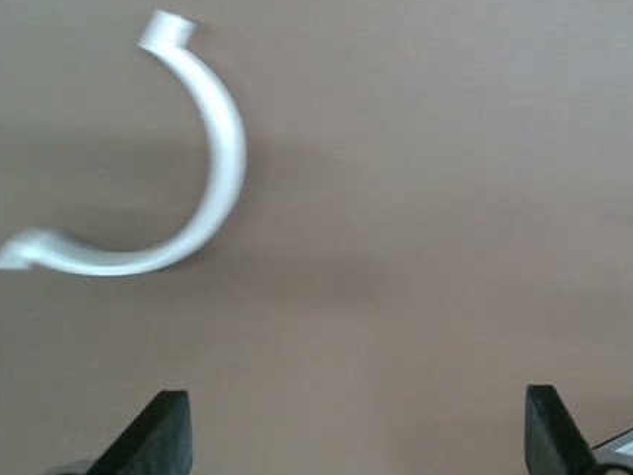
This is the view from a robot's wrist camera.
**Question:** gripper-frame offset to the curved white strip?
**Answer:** left 21.2 centimetres, up 0.3 centimetres, forward 20.3 centimetres

